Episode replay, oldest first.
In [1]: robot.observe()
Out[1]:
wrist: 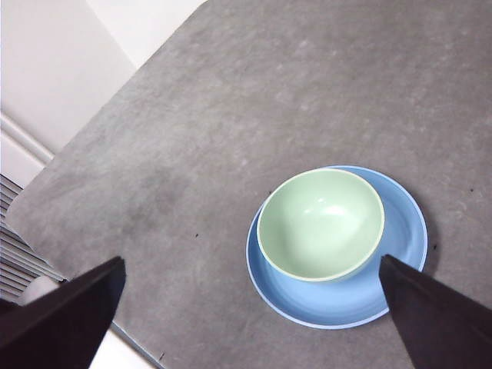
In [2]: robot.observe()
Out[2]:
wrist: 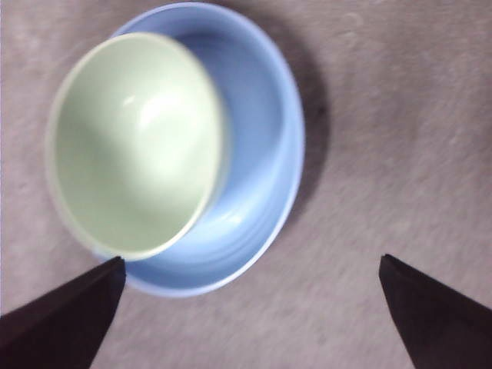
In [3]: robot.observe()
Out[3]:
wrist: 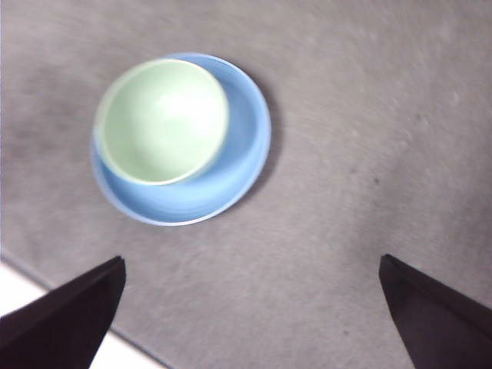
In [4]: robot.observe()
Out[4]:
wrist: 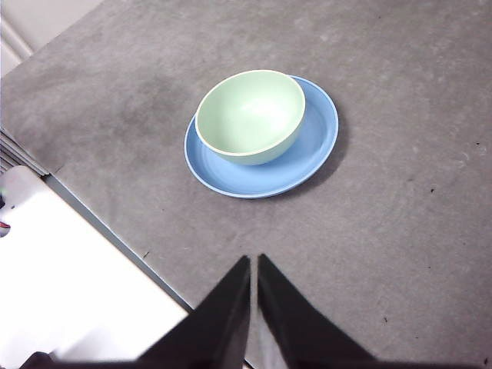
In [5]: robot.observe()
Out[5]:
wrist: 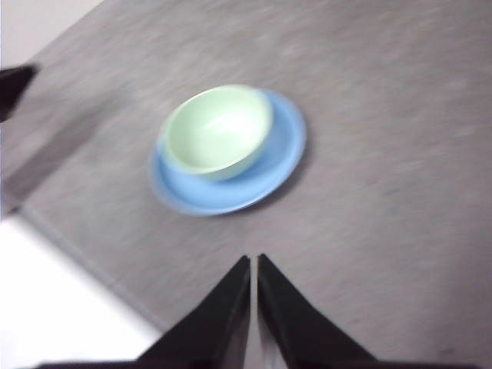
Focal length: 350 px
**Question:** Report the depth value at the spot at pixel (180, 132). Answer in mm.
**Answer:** Maybe 455 millimeters.

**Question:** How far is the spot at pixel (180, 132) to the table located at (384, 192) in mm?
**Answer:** It comes to 264 millimeters.

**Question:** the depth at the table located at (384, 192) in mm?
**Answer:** Approximately 394 millimeters.

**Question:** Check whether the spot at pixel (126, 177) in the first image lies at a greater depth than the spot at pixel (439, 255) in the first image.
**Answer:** Yes.

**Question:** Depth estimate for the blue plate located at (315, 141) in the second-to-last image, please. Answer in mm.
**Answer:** About 431 millimeters from the camera.

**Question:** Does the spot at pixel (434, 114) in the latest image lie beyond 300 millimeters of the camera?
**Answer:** Yes.

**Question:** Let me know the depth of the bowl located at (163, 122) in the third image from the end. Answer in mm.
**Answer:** Around 395 millimeters.

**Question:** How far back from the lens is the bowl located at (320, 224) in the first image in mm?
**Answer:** Estimated at 424 millimeters.

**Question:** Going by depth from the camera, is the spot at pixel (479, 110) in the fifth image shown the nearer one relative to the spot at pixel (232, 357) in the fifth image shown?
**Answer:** No.

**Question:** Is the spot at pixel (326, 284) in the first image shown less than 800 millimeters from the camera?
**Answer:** Yes.

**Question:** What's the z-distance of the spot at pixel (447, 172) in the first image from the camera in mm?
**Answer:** 407 millimeters or so.

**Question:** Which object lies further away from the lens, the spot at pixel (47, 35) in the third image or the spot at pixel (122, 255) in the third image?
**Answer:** Looks like the spot at pixel (47, 35) in the third image.

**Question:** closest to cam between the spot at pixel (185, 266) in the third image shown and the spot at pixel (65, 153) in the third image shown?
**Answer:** The nearer one is the spot at pixel (185, 266) in the third image shown.

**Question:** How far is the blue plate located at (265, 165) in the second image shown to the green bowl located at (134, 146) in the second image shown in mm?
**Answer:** Around 111 millimeters.

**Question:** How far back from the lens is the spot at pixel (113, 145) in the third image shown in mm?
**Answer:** The spot at pixel (113, 145) in the third image shown sits about 362 millimeters away.

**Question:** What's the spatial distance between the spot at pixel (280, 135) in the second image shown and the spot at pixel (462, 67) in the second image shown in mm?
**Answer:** Best guess: 113 millimeters.

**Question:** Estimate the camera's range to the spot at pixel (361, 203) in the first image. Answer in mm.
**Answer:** Its depth is about 396 millimeters.

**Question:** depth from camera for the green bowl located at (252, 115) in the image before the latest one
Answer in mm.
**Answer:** Somewhere near 466 millimeters.

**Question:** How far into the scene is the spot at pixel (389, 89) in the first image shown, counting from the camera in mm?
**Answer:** The spot at pixel (389, 89) in the first image shown sits about 516 millimeters away.

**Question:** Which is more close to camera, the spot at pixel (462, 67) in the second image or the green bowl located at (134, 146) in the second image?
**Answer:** I'd say the spot at pixel (462, 67) in the second image.

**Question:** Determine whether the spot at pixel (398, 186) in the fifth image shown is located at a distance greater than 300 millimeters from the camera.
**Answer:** Yes.

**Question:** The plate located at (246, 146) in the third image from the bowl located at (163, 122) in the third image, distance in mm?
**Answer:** About 101 millimeters apart.

